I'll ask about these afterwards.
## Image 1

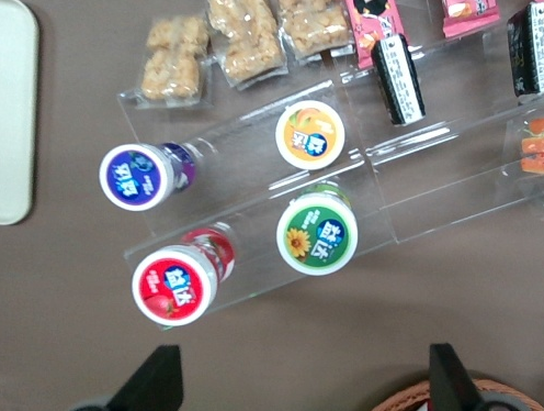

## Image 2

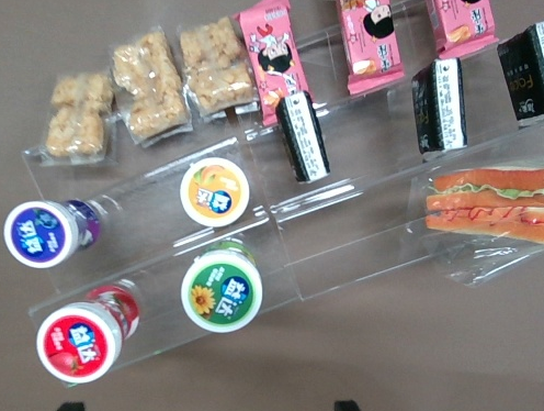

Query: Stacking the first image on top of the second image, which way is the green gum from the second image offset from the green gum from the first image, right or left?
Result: left
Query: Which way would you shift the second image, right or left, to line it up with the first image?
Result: right
